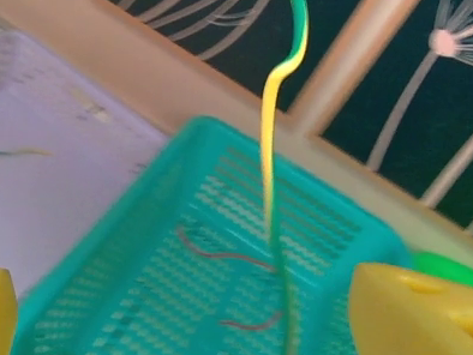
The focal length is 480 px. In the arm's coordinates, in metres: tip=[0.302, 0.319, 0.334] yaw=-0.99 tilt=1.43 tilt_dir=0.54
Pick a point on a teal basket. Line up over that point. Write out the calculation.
Teal basket: pixel (121, 322)
Where the gripper would land: below the image
Gap right in the image ≈ 0.049 m
Gap up in the image ≈ 0.184 m
Image right, in the arm's axes = (cos(yaw), sin(yaw)) = (cos(-0.99), sin(-0.99)) = (0.549, -0.836)
Image up, in the arm's axes = (-sin(yaw), cos(yaw)) = (0.836, 0.549)
Move = gap right * image right + gap up * image up = 0.049 * (0.549, -0.836) + 0.184 * (0.836, 0.549) = (0.181, 0.060) m
Goal = tip + move = (0.302, 0.319) + (0.181, 0.060) = (0.483, 0.379) m
Distance to move = sqrt(0.181^2 + 0.060^2) = 0.191 m
Lined up already (within 0.02 m)? 0.191 >= 0.02, so no
